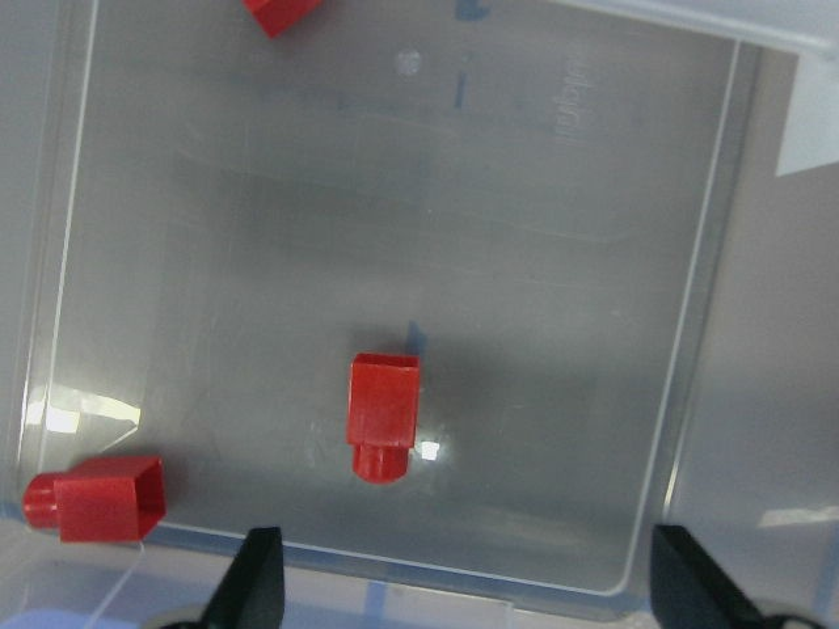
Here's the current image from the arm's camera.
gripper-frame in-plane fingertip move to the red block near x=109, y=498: left 154 millimetres; down 36 millimetres
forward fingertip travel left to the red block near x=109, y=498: 110 millimetres
